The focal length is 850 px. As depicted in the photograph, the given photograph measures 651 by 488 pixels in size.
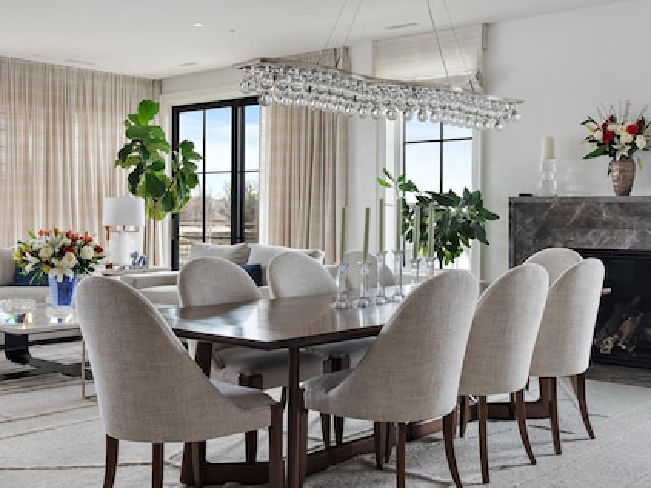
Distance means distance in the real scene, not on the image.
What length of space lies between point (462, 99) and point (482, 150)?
7.72 ft

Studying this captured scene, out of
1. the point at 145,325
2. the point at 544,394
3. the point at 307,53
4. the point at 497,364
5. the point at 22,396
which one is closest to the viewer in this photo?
the point at 145,325

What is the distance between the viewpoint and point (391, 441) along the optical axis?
381 cm

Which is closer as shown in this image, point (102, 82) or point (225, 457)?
point (225, 457)

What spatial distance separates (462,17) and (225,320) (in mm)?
4104

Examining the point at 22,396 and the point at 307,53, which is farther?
the point at 307,53

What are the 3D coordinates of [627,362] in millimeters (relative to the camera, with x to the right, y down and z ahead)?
(2144, 843, 5928)

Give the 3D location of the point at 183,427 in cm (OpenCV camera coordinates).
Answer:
(-47, 60, 284)

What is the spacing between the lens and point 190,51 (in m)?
8.14

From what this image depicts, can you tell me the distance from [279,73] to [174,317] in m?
1.13

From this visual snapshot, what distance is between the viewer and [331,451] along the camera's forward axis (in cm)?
367

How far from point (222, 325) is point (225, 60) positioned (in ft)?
19.1

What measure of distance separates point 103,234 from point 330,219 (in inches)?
111

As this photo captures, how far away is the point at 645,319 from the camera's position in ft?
19.5

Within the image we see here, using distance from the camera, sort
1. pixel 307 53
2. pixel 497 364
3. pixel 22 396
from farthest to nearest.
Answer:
pixel 307 53 > pixel 22 396 > pixel 497 364

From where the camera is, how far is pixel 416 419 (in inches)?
121

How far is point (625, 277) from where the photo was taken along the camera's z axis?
606 cm

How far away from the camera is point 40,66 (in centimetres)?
886

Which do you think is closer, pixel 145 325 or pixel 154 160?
pixel 145 325

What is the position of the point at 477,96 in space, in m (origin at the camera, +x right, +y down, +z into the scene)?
(0.85, -0.82, 4.68)

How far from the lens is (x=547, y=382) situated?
4113 millimetres

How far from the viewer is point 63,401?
5.14 m

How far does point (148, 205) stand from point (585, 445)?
234 inches
